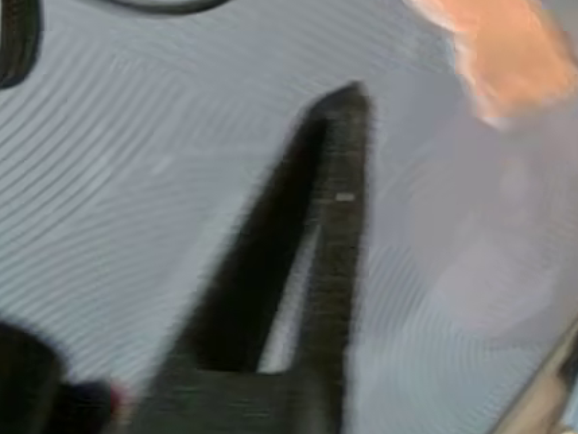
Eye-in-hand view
Distance to the spot at pixel (x=547, y=430) exceeds distance to the spot at pixel (x=148, y=35) by how much (centimeters)?
Answer:
47.0
Distance to the spot at pixel (x=484, y=271) exceeds distance to the spot at pixel (x=88, y=70) by how much (centimeters)?
Answer:
31.7
Distance to the spot at pixel (x=453, y=336) exceeds distance to the spot at pixel (x=4, y=224) by how much (centimeters)?
Answer:
30.5
In this picture, how far from the camera is the spot at pixel (x=457, y=119) (centimeters)?
Answer:
94.9
I'd like to know the distance between the spot at pixel (x=148, y=35) and the spot at pixel (x=88, y=70). Use centimeters.
Answer:
5.9
